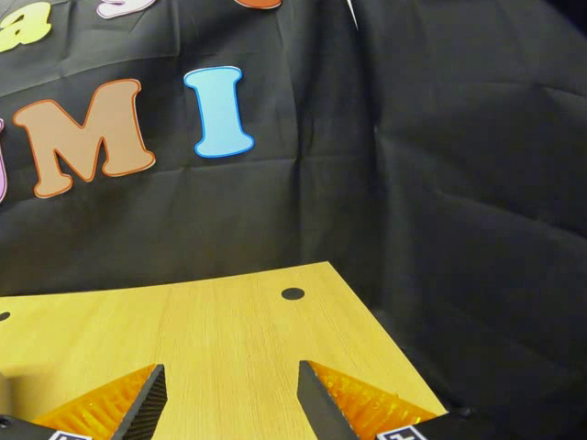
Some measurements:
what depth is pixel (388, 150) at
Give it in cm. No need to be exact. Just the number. 98
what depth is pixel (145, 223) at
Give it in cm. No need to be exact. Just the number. 76
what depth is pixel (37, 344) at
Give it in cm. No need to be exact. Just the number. 43
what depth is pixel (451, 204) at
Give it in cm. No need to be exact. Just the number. 82
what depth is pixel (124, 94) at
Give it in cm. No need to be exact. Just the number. 67
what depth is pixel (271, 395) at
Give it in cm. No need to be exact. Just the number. 39
